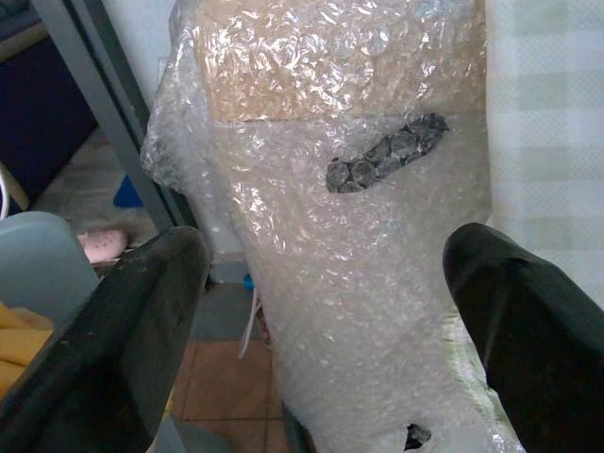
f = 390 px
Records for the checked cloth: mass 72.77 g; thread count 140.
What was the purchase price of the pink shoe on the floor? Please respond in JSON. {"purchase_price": null, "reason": "The price of the pink shoe cannot be determined from the photo."}
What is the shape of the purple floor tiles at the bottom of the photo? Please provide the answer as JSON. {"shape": "rectangular", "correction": "The floor tiles at the bottom of the photo are reddish-brown, not purple."}
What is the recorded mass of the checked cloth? 72.77 g
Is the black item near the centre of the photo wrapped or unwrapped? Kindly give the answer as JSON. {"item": "black item near the centre", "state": "wrapped"}
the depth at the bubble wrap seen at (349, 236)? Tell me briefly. It's roughly 7.2 inches from the lens.
